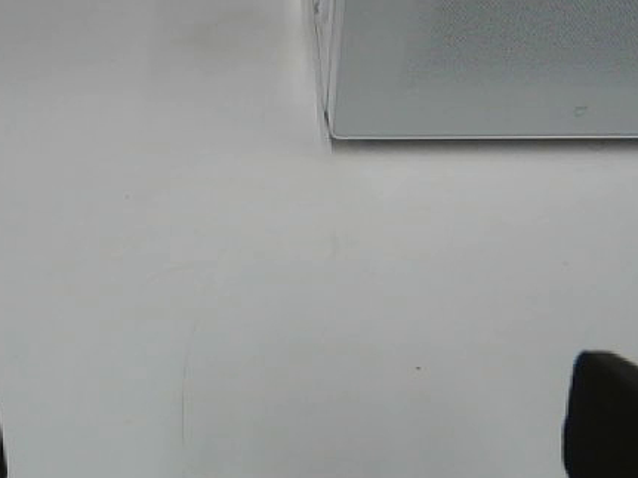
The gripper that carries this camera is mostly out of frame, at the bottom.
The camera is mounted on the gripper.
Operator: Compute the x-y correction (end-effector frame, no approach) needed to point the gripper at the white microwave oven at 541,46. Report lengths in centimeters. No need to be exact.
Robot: right by 17 centimetres, up by 3 centimetres
